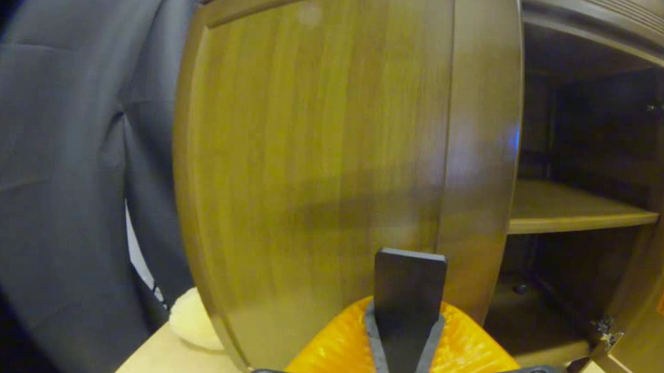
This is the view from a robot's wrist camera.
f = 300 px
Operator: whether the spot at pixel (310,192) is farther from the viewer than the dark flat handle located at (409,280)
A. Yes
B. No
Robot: A.
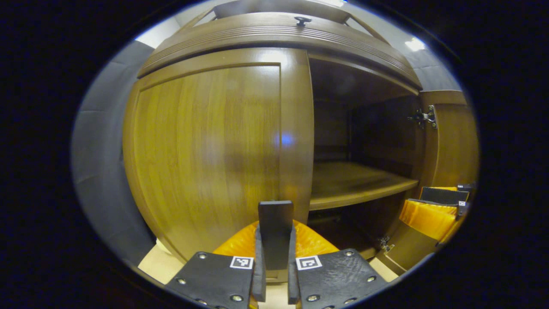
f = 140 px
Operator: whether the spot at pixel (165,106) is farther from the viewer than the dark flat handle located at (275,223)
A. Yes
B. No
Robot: A.
